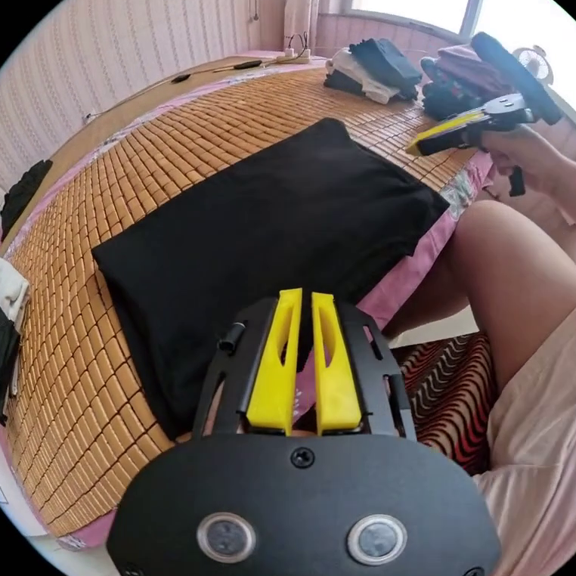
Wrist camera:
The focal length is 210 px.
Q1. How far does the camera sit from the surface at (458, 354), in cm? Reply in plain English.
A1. Along the camera's viewing axis, the surface at (458, 354) is 24.0 cm out.

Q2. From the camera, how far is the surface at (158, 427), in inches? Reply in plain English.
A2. The surface at (158, 427) lies at roughly 7.6 in from the camera.

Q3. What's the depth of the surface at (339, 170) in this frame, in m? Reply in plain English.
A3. From the lens, the surface at (339, 170) is about 0.338 m away.

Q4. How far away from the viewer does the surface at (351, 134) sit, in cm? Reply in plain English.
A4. Seen from the camera, the surface at (351, 134) lies at a depth of 40.7 cm.

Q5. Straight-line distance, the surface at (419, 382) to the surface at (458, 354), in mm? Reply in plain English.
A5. Going straight from the surface at (419, 382) to the surface at (458, 354) covers 74 mm.

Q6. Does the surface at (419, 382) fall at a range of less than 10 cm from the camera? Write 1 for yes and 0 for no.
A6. 0

